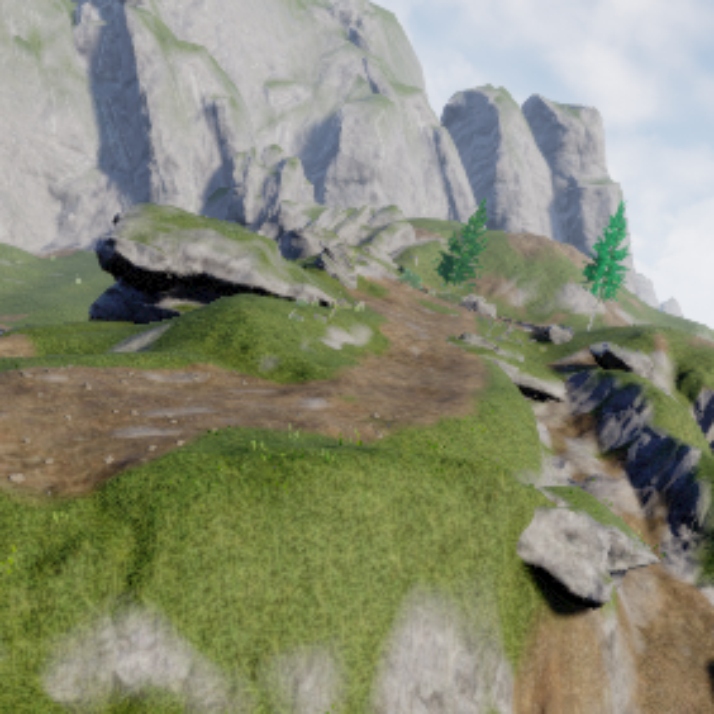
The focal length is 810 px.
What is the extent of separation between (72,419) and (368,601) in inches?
417

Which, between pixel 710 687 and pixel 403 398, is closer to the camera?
pixel 710 687

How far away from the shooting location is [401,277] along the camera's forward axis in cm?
6698

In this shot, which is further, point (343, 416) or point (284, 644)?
point (343, 416)

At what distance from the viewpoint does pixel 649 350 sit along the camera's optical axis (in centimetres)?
5725

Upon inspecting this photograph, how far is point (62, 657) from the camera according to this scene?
705 inches

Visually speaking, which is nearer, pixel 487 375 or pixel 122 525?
pixel 122 525

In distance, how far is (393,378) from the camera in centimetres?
3763

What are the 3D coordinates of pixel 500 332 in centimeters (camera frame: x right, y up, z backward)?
(1095, 161, -6039)

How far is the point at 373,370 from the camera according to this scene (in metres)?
38.0

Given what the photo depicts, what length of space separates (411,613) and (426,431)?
9.59m

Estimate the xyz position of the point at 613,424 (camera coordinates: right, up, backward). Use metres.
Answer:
(14.52, -3.84, -43.73)

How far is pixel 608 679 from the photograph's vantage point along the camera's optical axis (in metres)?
23.0

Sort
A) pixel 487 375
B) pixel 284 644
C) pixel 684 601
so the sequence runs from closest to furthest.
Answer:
pixel 284 644 < pixel 684 601 < pixel 487 375

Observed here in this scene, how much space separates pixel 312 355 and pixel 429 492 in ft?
51.5

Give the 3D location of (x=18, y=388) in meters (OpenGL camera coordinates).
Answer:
(-10.26, -1.20, -27.50)

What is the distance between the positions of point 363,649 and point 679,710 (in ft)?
37.4

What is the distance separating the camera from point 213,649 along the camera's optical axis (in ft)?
61.6

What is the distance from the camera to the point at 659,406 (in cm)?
4331

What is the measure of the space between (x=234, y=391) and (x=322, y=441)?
7.87m

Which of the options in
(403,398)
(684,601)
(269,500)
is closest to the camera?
(269,500)

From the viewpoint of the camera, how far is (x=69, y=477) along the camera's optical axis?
22029 mm

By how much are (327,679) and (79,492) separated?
7739mm
